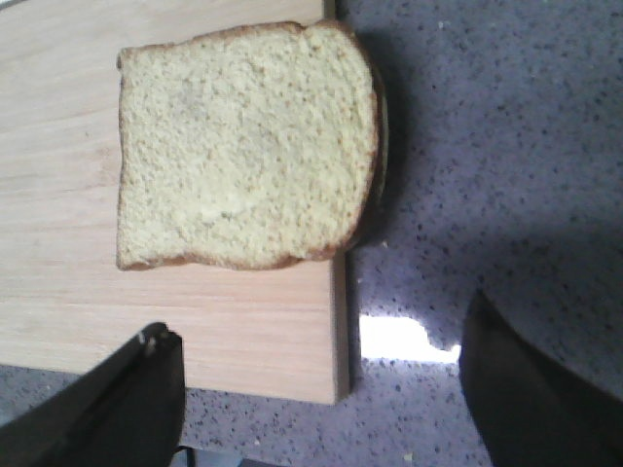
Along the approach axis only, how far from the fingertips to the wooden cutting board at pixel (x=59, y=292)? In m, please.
0.163 m
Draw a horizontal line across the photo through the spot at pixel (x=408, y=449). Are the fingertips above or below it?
above
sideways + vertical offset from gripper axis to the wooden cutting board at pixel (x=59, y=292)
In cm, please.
15.6 cm to the left / 7.3 cm down
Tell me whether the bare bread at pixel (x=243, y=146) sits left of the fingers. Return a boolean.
true
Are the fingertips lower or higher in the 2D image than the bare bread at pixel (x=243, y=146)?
lower
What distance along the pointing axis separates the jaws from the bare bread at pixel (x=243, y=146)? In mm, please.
122 mm
